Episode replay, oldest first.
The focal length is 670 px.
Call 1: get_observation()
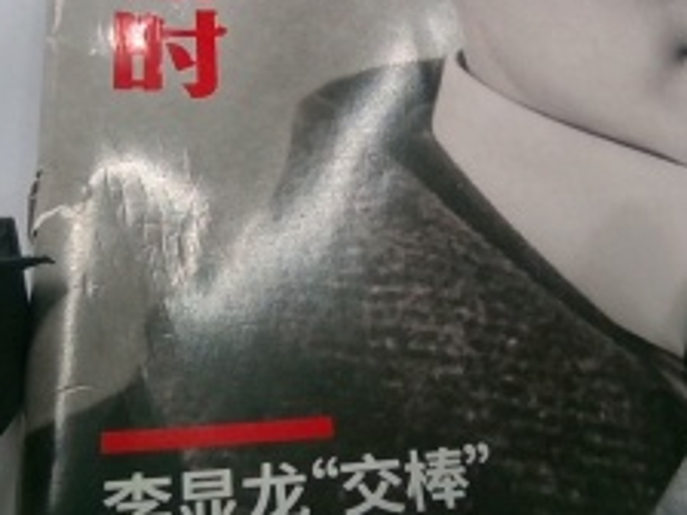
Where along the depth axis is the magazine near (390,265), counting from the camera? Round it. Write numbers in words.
Four inches
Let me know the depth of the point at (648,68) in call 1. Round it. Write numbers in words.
Four inches
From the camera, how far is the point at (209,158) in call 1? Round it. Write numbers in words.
Four inches
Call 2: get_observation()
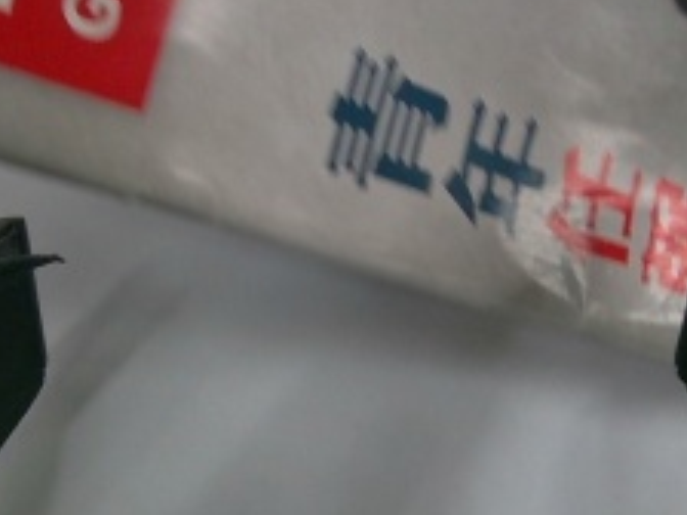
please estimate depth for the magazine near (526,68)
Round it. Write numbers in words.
Four inches
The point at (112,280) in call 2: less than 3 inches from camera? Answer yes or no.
No
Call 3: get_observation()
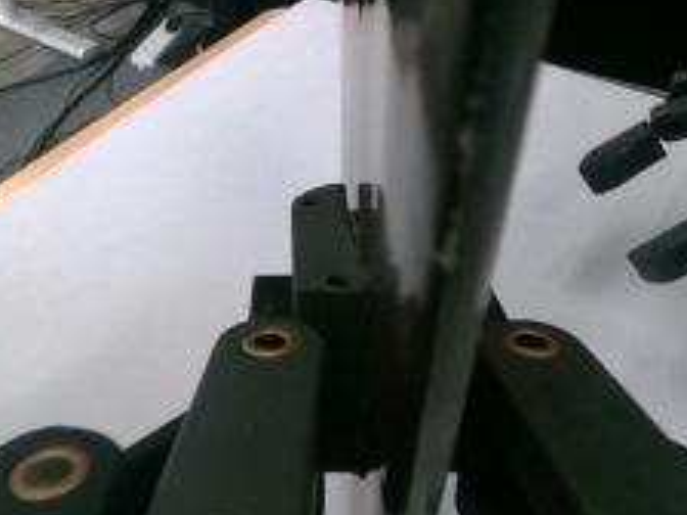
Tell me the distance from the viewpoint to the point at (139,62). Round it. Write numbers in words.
Seventy-one inches
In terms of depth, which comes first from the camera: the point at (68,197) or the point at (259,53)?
The point at (68,197)
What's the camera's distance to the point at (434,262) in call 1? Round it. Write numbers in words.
Four inches
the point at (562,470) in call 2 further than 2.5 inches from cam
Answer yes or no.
Yes
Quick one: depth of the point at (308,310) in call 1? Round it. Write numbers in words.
Three inches
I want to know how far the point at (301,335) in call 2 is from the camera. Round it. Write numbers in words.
Five inches
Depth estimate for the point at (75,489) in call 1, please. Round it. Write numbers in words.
Three inches
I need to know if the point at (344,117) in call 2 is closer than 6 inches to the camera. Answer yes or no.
Yes
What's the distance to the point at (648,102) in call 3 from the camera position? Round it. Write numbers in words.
Nineteen inches
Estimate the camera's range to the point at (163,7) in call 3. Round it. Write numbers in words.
Seventy-seven inches
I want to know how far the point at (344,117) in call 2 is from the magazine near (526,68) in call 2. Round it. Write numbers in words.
One inch
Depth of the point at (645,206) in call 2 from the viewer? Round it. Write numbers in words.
Four inches
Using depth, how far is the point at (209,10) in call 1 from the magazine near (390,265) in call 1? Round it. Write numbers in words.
Two inches
